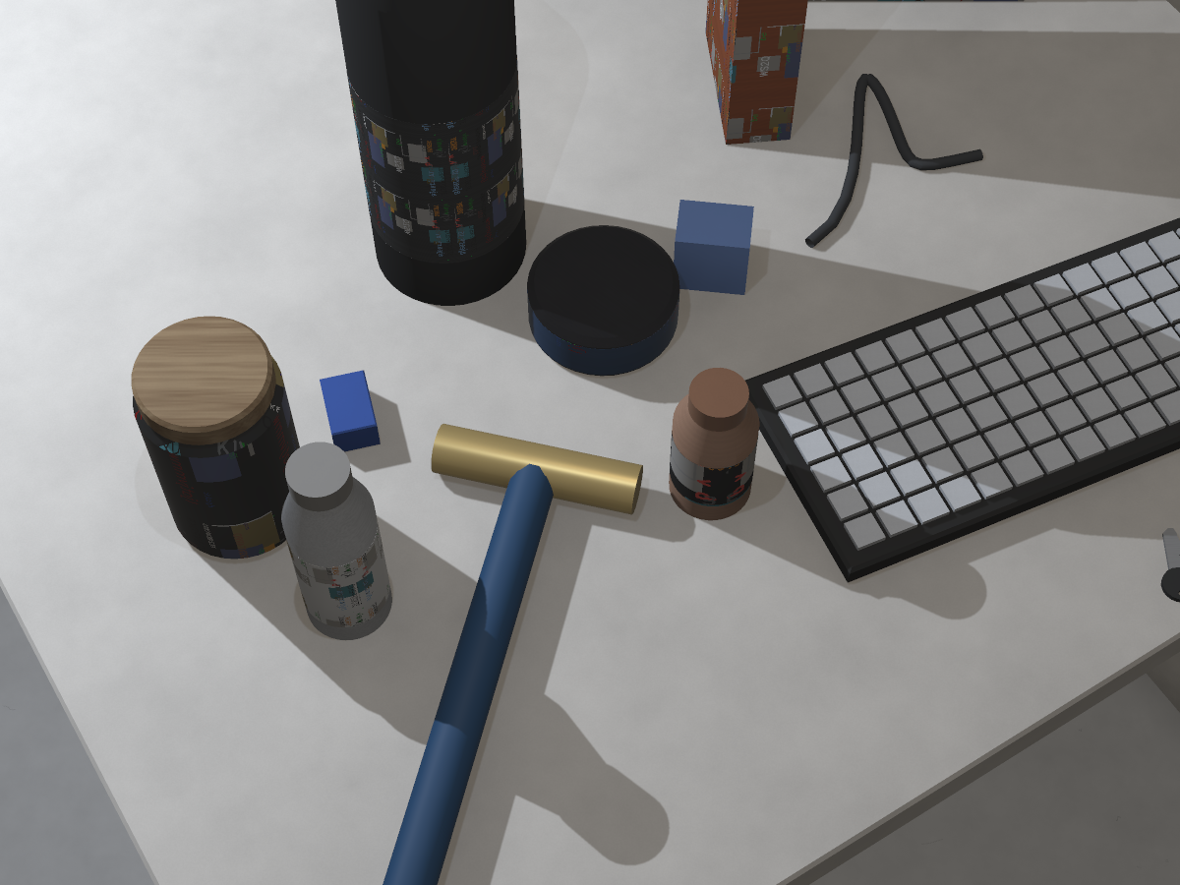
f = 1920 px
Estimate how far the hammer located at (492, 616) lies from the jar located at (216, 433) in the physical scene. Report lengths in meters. 0.167m
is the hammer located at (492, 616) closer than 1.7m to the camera yes
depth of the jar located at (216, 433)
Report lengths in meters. 0.906m
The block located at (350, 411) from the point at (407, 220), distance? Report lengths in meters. 0.108m
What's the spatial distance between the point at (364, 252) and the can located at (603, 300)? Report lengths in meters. 0.156m
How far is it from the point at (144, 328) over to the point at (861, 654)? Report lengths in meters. 0.442m
